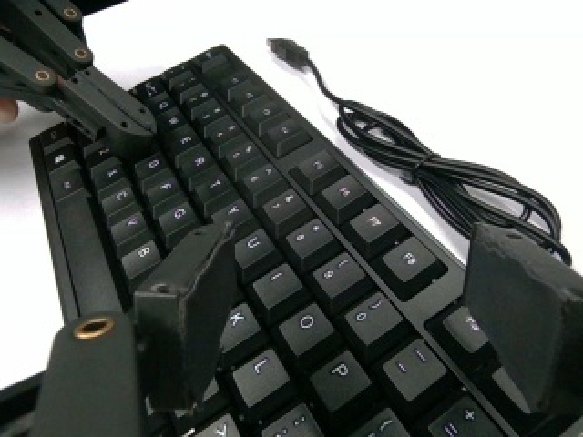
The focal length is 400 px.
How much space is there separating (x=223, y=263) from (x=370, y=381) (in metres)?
0.058

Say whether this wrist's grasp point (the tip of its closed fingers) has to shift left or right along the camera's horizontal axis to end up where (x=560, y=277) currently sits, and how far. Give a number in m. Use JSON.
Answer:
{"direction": "right", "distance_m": 0.032}

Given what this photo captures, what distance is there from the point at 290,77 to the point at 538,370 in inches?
8.78

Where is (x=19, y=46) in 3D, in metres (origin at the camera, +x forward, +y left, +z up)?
(0.195, 0.130, 0.083)

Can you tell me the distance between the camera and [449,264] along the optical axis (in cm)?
13.0

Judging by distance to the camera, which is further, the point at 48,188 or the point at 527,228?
the point at 48,188

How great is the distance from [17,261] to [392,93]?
0.690 ft

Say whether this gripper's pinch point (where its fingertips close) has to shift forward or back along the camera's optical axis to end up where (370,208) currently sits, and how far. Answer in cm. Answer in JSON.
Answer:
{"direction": "forward", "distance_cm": 3.5}

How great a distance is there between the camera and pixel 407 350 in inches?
4.45

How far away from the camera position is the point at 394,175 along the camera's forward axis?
18.3 centimetres

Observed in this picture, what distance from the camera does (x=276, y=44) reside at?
0.856 ft

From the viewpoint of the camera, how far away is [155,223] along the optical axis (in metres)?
0.172

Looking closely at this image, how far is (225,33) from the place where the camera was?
30.2cm

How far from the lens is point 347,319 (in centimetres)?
12.3

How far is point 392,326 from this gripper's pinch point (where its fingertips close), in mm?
31

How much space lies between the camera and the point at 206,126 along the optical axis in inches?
7.83

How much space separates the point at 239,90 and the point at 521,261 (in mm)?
174

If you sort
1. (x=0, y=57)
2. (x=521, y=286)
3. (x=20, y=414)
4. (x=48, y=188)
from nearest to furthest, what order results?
(x=521, y=286), (x=20, y=414), (x=0, y=57), (x=48, y=188)

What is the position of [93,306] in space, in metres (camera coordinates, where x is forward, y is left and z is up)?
(0.146, 0.071, -0.032)

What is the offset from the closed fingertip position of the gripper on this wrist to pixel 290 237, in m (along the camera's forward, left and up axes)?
(0.034, 0.015, 0.000)

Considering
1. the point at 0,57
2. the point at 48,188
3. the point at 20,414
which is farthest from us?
the point at 48,188

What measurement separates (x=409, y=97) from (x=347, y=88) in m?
0.038

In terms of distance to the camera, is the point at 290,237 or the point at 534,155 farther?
the point at 534,155

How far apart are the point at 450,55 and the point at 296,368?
206mm

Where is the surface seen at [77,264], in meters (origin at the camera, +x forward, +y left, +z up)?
(0.164, 0.086, -0.019)

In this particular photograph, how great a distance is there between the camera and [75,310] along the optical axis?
15.4 cm

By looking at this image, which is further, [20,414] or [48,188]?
[48,188]
